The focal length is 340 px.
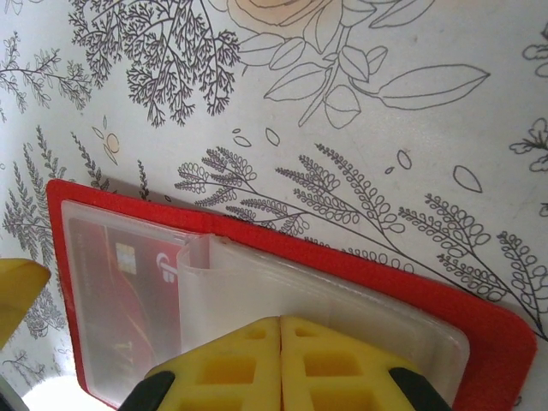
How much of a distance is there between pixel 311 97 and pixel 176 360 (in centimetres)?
6.7

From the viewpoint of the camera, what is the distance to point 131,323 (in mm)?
130

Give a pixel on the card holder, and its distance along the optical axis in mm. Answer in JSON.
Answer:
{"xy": [342, 261], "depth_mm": 86}

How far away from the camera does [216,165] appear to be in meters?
0.103

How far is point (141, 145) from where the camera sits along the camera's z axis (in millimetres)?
119

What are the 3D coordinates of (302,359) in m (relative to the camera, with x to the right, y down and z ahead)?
(0.005, 0.031, 0.068)

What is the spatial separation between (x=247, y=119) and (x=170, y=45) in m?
0.036

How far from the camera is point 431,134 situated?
7.0 centimetres

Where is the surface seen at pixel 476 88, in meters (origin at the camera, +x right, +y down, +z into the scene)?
(0.039, -0.023, 0.064)

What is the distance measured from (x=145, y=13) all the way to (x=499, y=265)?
120 millimetres

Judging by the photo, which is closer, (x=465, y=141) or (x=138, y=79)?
(x=465, y=141)

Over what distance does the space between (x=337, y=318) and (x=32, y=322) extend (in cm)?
22.2

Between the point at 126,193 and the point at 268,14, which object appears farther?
the point at 126,193

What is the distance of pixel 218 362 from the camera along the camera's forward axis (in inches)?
2.79

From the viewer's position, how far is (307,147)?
86mm

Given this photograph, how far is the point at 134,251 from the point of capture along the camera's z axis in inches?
4.67

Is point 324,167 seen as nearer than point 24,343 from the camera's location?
Yes

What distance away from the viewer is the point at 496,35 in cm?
6.1

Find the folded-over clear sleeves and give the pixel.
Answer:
(257,282)
